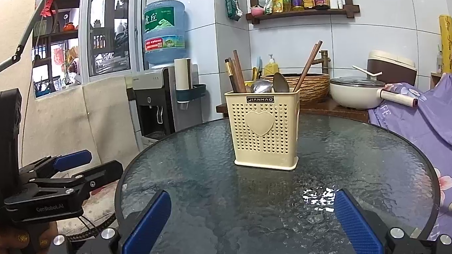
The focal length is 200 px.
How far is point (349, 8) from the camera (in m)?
0.976
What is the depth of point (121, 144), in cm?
108.0
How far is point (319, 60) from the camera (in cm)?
113.2
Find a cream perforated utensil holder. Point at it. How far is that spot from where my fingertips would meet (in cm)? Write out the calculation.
Where the fingertips would meet: pixel (253, 187), depth ~ 12.9 cm
Cream perforated utensil holder: pixel (264, 131), depth ~ 39.3 cm
Forward = object depth - fingertip depth = 39.3 - 12.9 = 26.4 cm
Right of the fingertips ~ 2.3 cm
Down from the fingertips ~ -3.6 cm
Distance = sqrt(forward**2 + right**2 + down**2) = sqrt(26.4**2 + 2.3**2 + (-3.6)**2) = 26.7 cm
